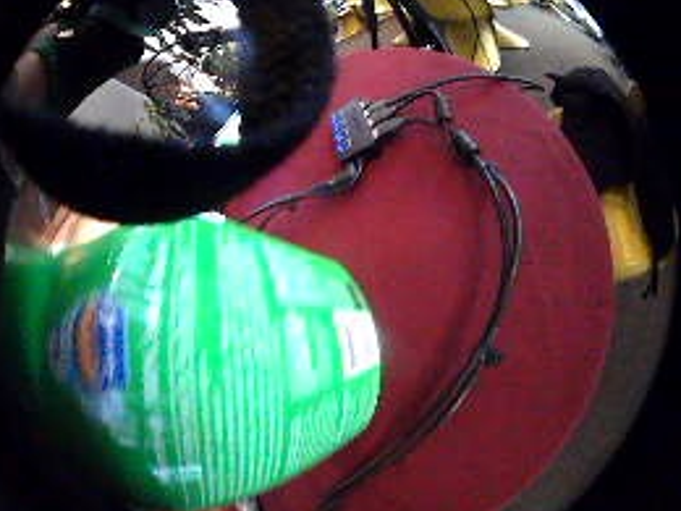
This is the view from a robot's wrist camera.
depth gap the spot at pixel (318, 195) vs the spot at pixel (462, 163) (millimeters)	65
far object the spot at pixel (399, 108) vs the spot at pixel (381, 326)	spot at pixel (399, 108)
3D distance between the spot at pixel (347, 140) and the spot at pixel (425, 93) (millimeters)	94
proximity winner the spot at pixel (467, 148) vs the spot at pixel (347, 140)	spot at pixel (467, 148)
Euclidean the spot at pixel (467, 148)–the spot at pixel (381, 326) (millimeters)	140
